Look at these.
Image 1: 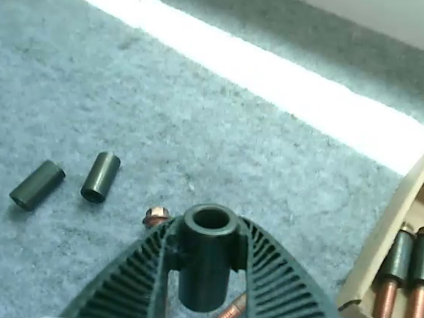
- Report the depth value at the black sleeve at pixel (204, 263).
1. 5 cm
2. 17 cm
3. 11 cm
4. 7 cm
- 3.
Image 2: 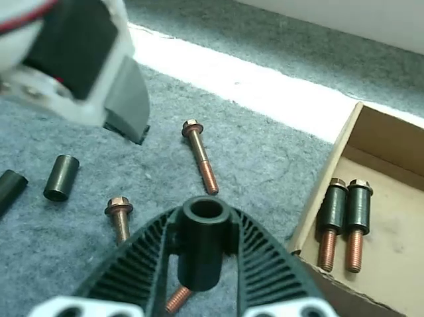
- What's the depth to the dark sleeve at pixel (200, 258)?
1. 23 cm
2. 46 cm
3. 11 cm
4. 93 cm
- 3.
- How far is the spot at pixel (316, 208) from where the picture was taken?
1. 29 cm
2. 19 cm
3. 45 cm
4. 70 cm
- 2.
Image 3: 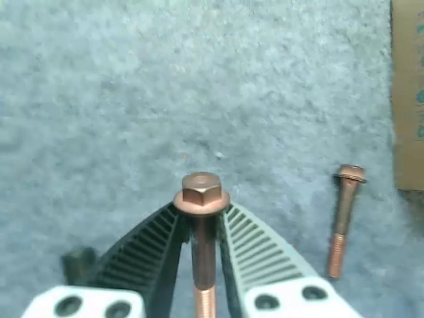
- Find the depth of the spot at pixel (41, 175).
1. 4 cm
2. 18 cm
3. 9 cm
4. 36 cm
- 2.
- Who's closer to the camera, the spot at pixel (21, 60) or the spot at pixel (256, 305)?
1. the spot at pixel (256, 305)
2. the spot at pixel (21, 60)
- 1.
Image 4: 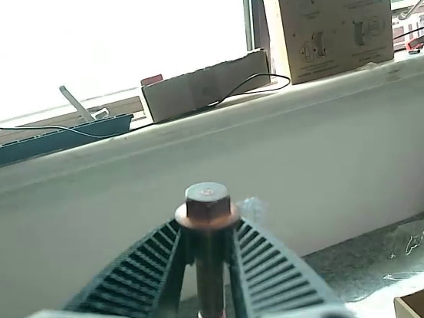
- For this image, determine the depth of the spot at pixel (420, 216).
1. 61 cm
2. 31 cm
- 1.
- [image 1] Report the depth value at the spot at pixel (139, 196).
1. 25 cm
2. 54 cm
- 1.
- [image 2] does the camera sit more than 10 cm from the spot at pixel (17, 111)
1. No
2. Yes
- 2.
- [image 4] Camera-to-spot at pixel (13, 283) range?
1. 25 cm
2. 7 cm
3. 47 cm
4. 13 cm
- 3.
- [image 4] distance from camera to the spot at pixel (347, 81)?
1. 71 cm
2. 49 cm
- 2.
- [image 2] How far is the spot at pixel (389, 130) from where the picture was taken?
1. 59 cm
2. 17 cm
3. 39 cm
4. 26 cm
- 4.
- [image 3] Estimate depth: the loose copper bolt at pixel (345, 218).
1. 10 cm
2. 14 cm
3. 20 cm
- 3.
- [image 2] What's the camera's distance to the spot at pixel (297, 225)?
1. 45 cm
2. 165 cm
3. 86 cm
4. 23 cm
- 4.
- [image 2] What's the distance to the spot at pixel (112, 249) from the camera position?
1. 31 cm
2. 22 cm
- 2.
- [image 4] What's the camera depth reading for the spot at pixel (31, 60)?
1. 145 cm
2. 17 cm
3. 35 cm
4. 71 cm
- 4.
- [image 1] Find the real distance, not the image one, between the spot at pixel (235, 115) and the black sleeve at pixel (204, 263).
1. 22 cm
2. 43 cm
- 1.
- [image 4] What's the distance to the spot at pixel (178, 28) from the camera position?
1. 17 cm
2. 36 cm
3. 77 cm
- 3.
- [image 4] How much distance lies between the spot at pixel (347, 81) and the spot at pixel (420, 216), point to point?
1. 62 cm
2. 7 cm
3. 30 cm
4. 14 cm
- 3.
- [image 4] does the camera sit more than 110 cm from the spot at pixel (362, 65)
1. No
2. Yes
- 1.
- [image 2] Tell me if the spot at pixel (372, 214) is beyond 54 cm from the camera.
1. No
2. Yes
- 1.
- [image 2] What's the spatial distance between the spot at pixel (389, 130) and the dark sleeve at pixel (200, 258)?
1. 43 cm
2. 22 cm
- 2.
